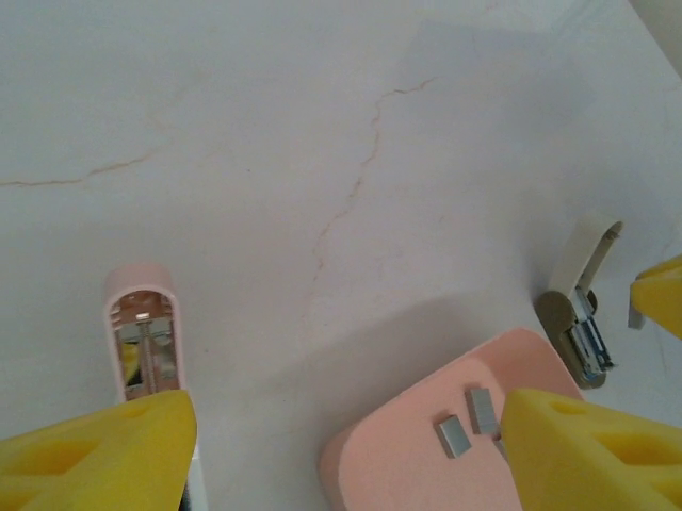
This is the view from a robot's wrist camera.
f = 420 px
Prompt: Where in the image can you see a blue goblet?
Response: I can't answer that: there isn't a blue goblet in the photo.

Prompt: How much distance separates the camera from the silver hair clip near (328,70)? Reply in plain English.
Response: No silver hair clip in view, so I can't say.

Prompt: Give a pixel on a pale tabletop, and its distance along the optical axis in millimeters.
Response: (321,139), 266 mm

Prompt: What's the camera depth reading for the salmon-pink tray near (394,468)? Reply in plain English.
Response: Around 198 mm.

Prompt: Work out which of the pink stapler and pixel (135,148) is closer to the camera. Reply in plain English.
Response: The pink stapler, by the look of it.

